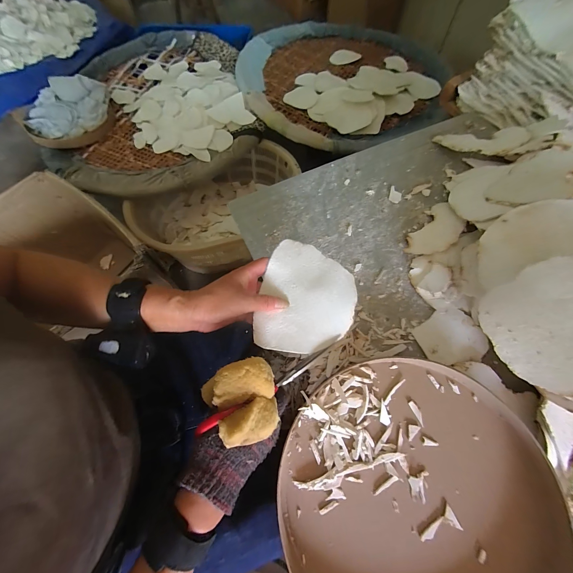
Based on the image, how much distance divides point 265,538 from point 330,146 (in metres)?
1.006

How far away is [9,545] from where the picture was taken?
142 mm

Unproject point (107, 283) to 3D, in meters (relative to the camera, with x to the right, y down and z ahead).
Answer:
(-0.200, -0.004, 0.291)

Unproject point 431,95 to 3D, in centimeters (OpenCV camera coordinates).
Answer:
(56.1, -73.9, 101.1)

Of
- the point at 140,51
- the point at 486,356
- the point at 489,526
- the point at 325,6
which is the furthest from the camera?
the point at 325,6

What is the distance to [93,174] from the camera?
925mm

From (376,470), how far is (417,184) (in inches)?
18.98

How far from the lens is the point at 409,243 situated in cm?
44.6

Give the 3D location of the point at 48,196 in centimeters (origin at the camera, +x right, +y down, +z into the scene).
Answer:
(-81.2, -30.8, 88.9)

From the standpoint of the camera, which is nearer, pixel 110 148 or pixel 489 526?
pixel 489 526

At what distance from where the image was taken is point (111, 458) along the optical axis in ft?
0.754

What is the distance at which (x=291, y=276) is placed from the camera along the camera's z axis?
0.342 meters

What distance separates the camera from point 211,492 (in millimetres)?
236

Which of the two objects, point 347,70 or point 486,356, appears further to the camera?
point 347,70

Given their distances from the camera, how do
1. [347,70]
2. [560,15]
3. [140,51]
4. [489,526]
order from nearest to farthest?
[489,526] < [560,15] < [347,70] < [140,51]

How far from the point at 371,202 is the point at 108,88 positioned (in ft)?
4.544

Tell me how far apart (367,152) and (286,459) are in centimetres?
56.5

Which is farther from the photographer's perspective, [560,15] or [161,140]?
[161,140]

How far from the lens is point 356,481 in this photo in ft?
1.072

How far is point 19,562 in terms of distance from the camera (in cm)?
14.2

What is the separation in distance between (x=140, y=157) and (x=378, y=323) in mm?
1020

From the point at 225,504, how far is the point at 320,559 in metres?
0.165

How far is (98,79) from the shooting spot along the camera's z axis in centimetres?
121.9
